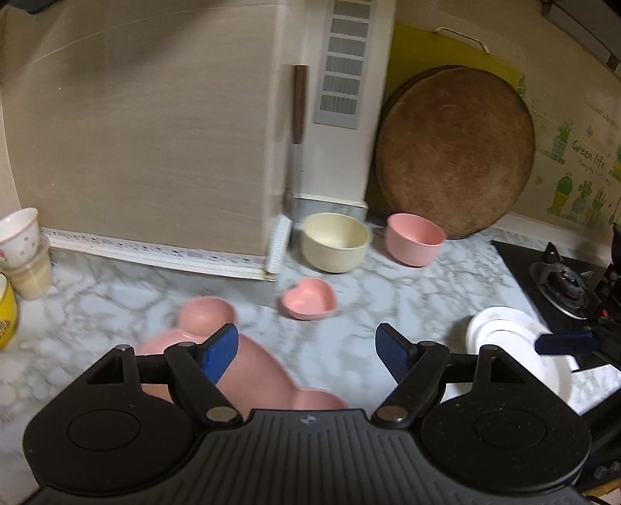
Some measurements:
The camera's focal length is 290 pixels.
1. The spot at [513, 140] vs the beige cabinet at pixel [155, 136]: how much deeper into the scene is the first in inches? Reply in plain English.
Something like 7.1 in.
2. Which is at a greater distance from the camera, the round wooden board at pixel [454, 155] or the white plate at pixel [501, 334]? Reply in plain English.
The round wooden board sits farther back.
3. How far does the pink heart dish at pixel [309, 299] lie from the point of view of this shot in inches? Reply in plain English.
That's 16.0 in.
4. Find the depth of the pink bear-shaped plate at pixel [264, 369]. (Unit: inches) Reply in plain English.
About 11.4 in.
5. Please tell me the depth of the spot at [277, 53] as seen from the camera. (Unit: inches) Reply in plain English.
The depth is 8.7 in.
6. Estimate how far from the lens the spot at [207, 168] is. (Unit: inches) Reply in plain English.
About 11.5 in from the camera.
